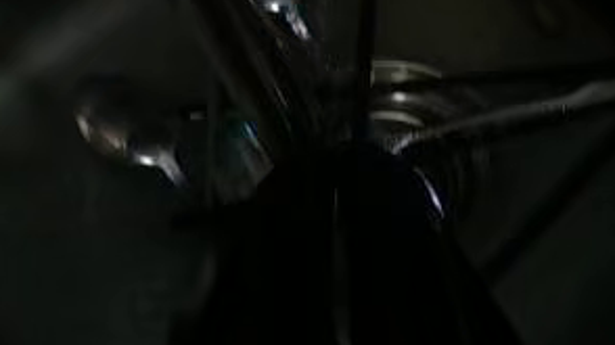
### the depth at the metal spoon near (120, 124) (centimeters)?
approx. 38.2 cm

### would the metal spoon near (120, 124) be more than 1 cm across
yes

